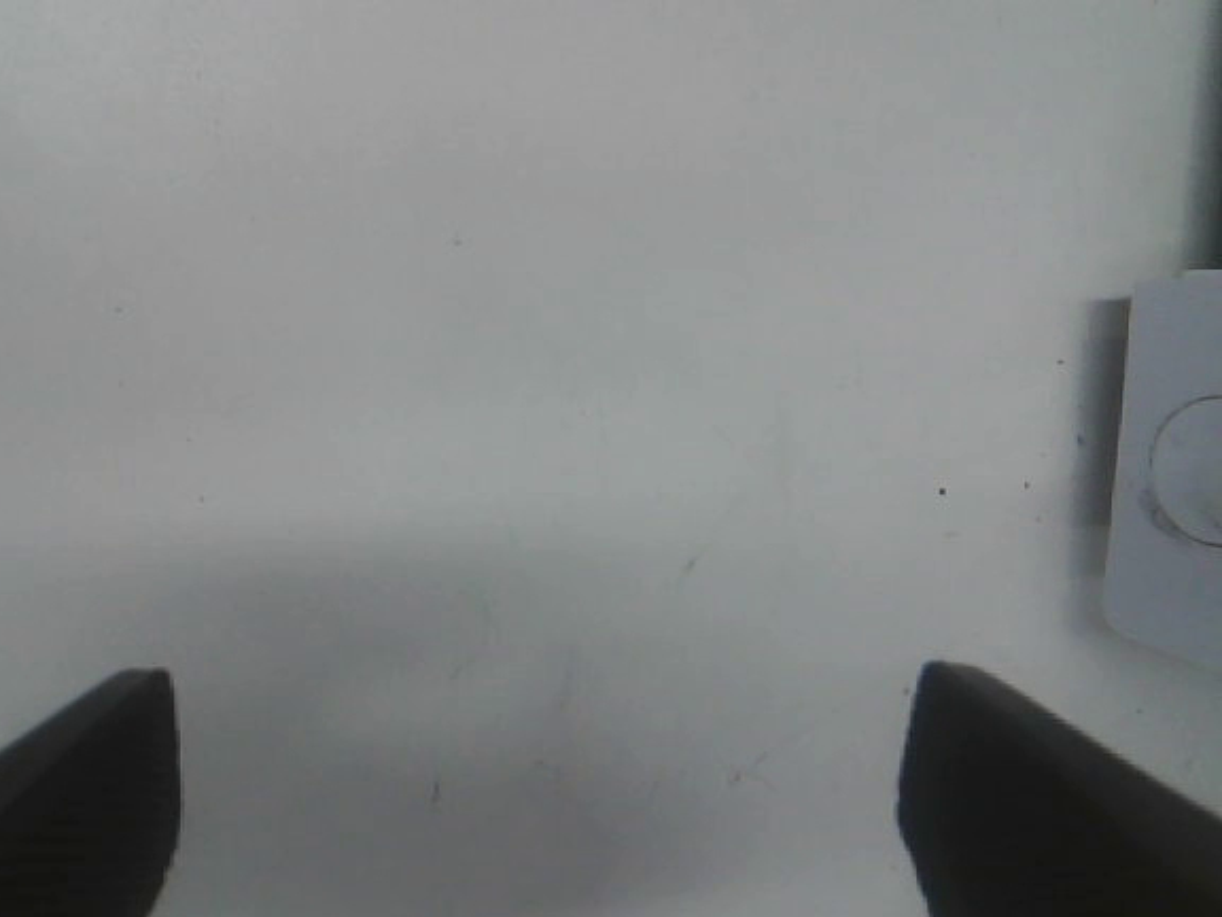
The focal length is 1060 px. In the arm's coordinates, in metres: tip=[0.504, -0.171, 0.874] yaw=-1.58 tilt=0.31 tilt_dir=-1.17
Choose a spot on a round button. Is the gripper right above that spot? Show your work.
Round button: pixel (1186, 455)
Where the gripper would land: (370, 480)
Error right in the picture ~ 0.194 m
Error up in the picture ~ 0.002 m
Picture right, in the arm's axes = (cos(yaw), sin(yaw)) = (cos(-1.58), sin(-1.58)) = (-0.009, -1.000)
Picture up, in the arm's axes = (-sin(yaw), cos(yaw)) = (1.000, -0.009)
Move = error right * picture right + error up * picture up = 0.194 * (-0.009, -1.000) + 0.002 * (1.000, -0.009) = (0.000, -0.194) m
New position = tip + move = (0.504, -0.171) + (0.000, -0.194) = (0.504, -0.365) m
Length of the move = sqrt(0.000**2 + (-0.194)**2) = 0.194 m
Lined up (within 0.02 m)? 0.194 >= 0.02, so no
